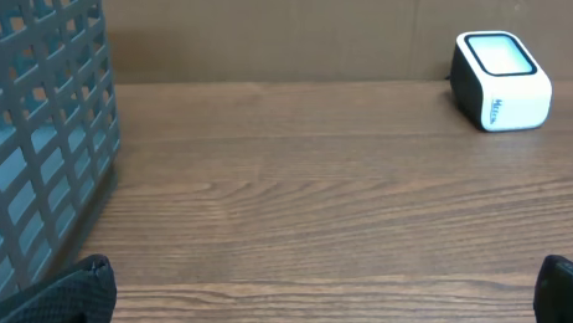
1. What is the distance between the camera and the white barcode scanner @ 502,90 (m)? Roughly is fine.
Somewhere near 0.46 m.
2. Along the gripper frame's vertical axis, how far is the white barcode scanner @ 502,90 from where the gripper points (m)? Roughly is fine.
It's 0.08 m down.
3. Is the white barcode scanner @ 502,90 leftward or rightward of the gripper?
Going by the photo, right.
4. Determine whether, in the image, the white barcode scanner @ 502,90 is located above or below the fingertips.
In the image, the white barcode scanner @ 502,90 is above the fingertips.
